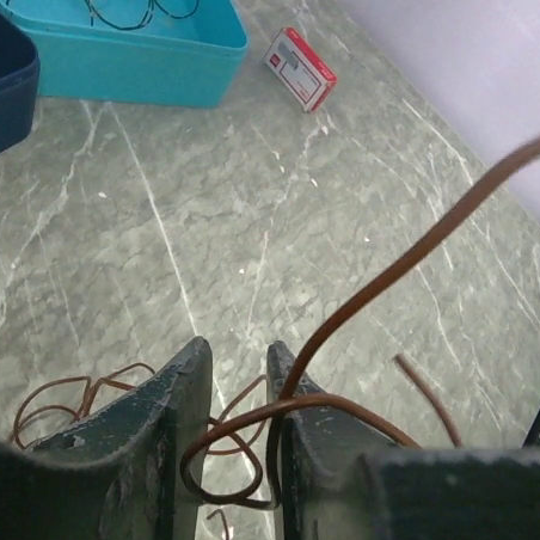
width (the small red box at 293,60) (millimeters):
40
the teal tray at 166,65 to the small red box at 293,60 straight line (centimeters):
15
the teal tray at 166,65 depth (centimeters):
38
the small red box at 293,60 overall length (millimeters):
75
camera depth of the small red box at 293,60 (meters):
0.48
